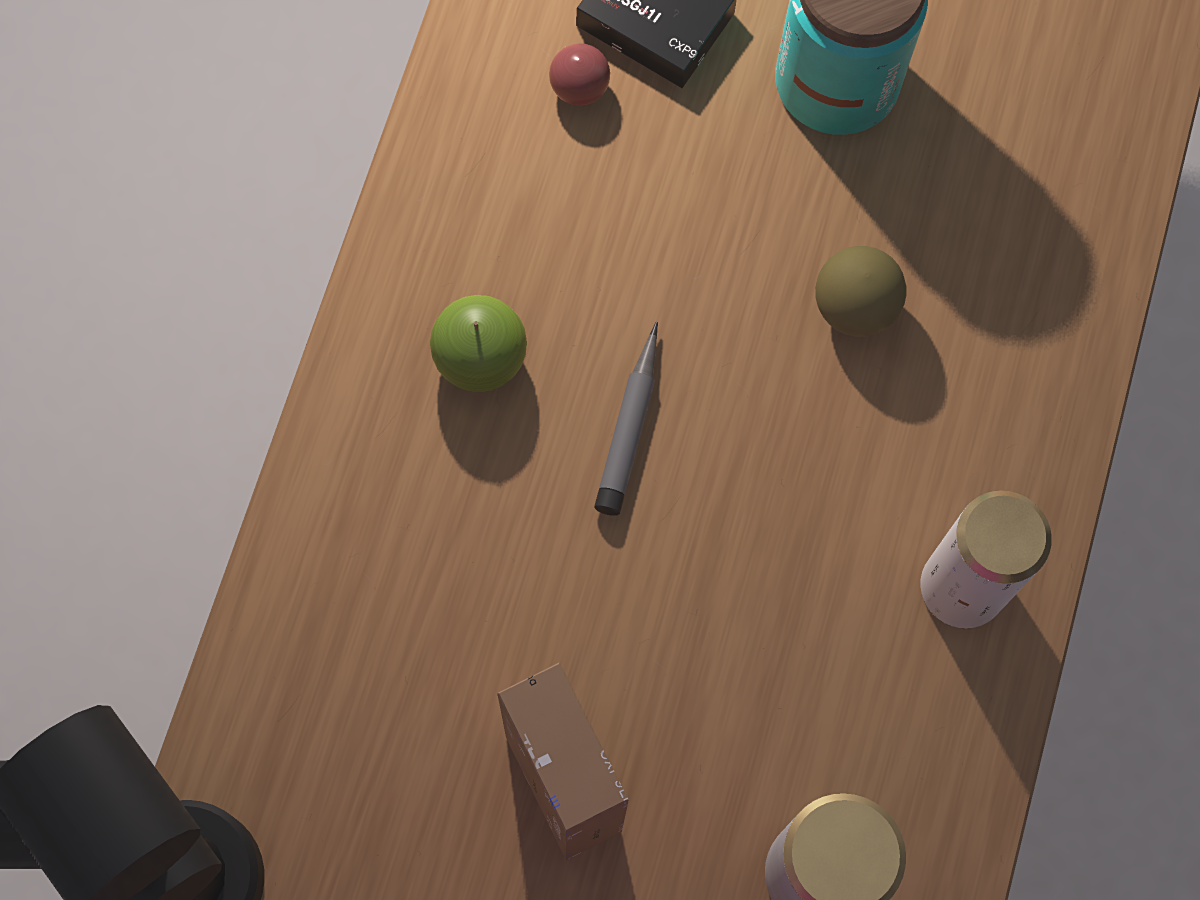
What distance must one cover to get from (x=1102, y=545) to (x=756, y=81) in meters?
0.81

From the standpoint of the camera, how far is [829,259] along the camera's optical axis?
1312mm

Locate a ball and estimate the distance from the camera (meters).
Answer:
(860,291), 1.288 meters

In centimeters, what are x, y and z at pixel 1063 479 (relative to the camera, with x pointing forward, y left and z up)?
(131.3, -29.0, -1.8)

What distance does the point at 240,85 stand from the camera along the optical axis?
2.15 metres

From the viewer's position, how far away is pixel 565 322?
1338mm

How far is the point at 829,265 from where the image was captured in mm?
1304

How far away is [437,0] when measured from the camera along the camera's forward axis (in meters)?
1.40

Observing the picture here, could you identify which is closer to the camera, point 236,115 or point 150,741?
point 150,741

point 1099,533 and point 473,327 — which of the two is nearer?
point 473,327

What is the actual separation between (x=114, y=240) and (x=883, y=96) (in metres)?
1.01

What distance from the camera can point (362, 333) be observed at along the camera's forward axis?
133.4 cm

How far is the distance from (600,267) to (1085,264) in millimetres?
313

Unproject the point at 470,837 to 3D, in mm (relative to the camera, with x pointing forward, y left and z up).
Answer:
(1246, 77, -230)

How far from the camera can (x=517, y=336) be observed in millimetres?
1288

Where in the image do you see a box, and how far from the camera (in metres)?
[563, 761], 1.100 metres

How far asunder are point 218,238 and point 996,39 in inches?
37.62

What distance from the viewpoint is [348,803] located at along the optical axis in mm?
1251

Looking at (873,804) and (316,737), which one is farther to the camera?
(316,737)
